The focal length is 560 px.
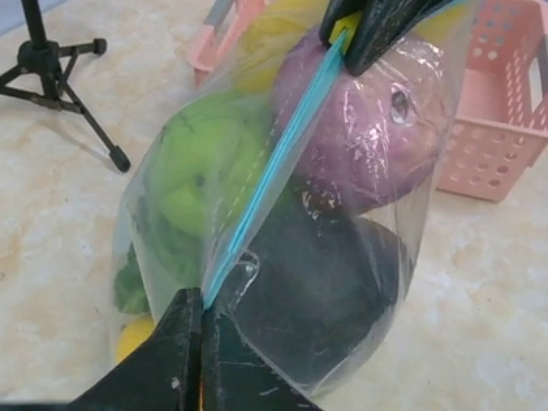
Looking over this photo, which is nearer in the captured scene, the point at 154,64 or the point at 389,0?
the point at 389,0

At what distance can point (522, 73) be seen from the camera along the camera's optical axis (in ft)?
1.828

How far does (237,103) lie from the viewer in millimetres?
205

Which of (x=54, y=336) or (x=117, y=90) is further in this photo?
(x=117, y=90)

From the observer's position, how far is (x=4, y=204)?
1.458 feet

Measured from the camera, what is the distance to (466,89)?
0.607 m

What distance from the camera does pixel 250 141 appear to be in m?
0.190

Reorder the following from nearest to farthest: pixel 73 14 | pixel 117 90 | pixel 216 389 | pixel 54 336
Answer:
pixel 216 389, pixel 54 336, pixel 117 90, pixel 73 14

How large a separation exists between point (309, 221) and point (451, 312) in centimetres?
26.9

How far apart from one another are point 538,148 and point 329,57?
1.014ft

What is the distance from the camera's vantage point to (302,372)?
7.65 inches

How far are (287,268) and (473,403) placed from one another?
255 millimetres

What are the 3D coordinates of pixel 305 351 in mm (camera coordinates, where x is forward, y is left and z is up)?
(192, -10, -50)

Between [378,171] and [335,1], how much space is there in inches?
2.36

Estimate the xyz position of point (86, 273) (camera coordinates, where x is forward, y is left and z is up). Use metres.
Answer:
(0.409, 0.142, -0.051)

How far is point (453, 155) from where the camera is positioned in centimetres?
47.2

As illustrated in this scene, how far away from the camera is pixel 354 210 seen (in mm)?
205

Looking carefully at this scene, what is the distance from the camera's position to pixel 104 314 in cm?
38.8

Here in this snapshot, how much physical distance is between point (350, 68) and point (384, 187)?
0.044 m

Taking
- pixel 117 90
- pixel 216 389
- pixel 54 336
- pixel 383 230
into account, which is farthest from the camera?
pixel 117 90

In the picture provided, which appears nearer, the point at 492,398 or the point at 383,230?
the point at 383,230

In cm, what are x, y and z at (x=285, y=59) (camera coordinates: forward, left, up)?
(20.7, -0.3, 5.2)

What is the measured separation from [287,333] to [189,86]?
432mm
